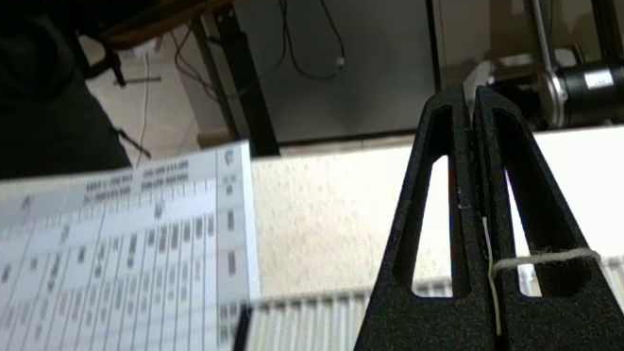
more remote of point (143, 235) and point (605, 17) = point (605, 17)
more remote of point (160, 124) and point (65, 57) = point (160, 124)
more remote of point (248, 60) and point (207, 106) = point (207, 106)
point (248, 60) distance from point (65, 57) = 60.5 centimetres
